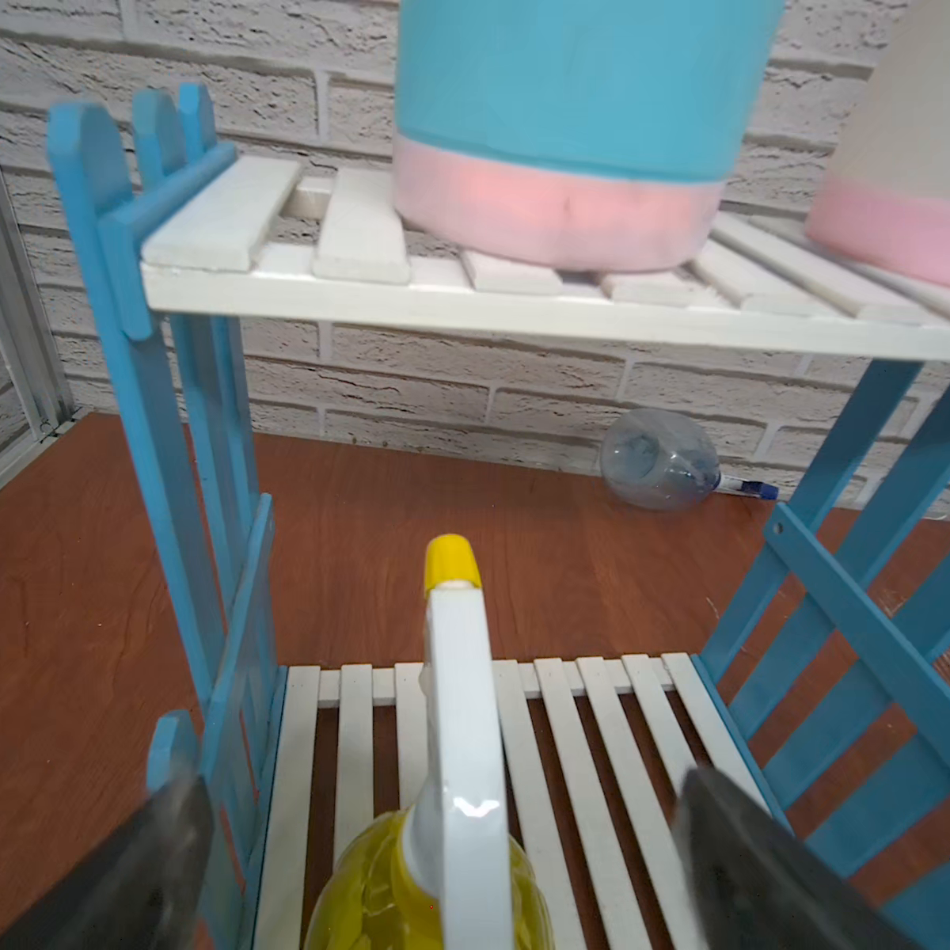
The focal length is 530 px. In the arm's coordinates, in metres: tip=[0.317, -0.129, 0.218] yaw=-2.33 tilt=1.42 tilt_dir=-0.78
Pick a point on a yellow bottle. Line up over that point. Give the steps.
Yellow bottle: at (464, 902)
Spot straight below the gripper: (441, 833)
Gap right in the picture ≈ 0.005 m
Gap up in the picture ≈ -0.009 m
Picture right, in the arm's axes = (cos(yaw), sin(yaw)) = (cos(-2.33), sin(-2.33)) = (-0.688, -0.725)
Picture up, in the arm's axes = (-sin(yaw), cos(yaw)) = (0.725, -0.688)
Move = gap right · picture right + gap up · picture up = 0.005 · (-0.688, -0.725) + (-0.009) · (0.725, -0.688) = (-0.010, 0.003) m
Goal = tip + move = (0.317, -0.129) + (-0.010, 0.003) = (0.307, -0.126) m
Distance to move = √((-0.010)² + 0.003²) = 0.010 m
Lined up before the move (within 0.02 m)? 0.010 < 0.02, so yes
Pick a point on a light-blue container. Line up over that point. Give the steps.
Light-blue container: at (575, 110)
Spot straight below the gripper: (441, 833)
Gap right in the picture ≈ 0.012 m
Gap up in the picture ≈ 0.069 m
Picture right, in the arm's axes = (cos(yaw), sin(yaw)) = (cos(-2.33), sin(-2.33)) = (-0.688, -0.725)
Picture up, in the arm's axes = (-sin(yaw), cos(yaw)) = (0.725, -0.688)
Move = gap right · picture right + gap up · picture up = 0.012 · (-0.688, -0.725) + 0.069 · (0.725, -0.688) = (0.042, -0.056) m
Goal = tip + move = (0.317, -0.129) + (0.042, -0.056) = (0.359, -0.185) m
Distance to move = √(0.042² + (-0.056)²) = 0.070 m
Lined up before the move (within 0.02 m)? 0.070 ≥ 0.02, so no
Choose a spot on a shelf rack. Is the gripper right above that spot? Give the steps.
Shelf rack: at (179, 255)
Spot straight below the gripper: (441, 833)
Gap right in the picture ≈ -0.059 m
Gap up in the picture ≈ 0.058 m
Picture right, in the arm's axes = (cos(yaw), sin(yaw)) = (cos(-2.33), sin(-2.33)) = (-0.688, -0.725)
Picture up, in the arm's axes = (-sin(yaw), cos(yaw)) = (0.725, -0.688)
Move = gap right · picture right + gap up · picture up = -0.059 · (-0.688, -0.725) + 0.058 · (0.725, -0.688) = (0.083, 0.003) m
Goal = tip + move = (0.317, -0.129) + (0.083, 0.003) = (0.400, -0.126) m
Distance to move = √(0.083² + 0.003²) = 0.083 m
Lined up (within 0.02 m)? 0.083 ≥ 0.02, so no
